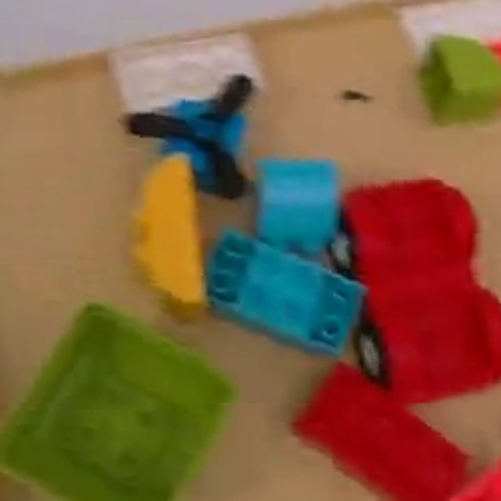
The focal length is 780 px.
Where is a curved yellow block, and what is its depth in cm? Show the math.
Pixel: (168, 232)
Endpoints: (159, 162), (173, 309)
Apparent size = √((173 − 159)² + (309 − 162)²) = 148 px
Actual size ≈ 6.0 cm
Distance = focal length × actual size ÷ apparent size = 780 × 6.0 ÷ 148 = 31.6 cm
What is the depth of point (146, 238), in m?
0.311
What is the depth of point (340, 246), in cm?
33.5
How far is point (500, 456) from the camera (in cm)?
32.8
